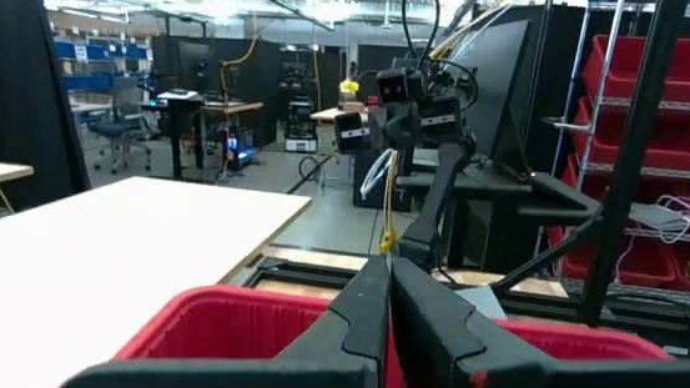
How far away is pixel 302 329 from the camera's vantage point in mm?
500

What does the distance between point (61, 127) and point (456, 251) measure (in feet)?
11.43

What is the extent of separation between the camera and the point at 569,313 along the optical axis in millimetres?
860

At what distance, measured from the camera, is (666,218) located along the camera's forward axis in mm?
1977

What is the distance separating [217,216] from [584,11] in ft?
7.84

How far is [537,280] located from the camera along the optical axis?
98.3 centimetres

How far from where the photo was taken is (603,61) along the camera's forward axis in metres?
2.10

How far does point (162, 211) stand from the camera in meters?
1.29

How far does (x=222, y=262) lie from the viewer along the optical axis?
3.158 feet

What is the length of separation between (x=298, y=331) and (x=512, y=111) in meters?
1.21

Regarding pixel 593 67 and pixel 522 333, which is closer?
pixel 522 333

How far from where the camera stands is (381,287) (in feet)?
0.27

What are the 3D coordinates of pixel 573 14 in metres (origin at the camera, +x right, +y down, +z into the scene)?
(1.351, -1.061, 2.371)

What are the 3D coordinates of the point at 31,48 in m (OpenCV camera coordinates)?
(-2.549, -1.187, 3.330)

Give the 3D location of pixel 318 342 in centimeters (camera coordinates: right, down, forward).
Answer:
(-0.4, 2.3, 6.1)

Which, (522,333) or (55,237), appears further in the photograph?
(55,237)

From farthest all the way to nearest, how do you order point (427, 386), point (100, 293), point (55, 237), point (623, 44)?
point (623, 44) > point (55, 237) > point (100, 293) > point (427, 386)

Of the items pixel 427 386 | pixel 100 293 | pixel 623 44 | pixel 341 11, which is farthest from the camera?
pixel 341 11

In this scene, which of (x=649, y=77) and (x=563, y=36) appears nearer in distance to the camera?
(x=649, y=77)

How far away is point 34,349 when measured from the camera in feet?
2.09

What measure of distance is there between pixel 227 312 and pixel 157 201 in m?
1.01

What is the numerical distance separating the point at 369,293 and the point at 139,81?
5.80 meters

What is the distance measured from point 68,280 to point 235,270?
1.138 feet
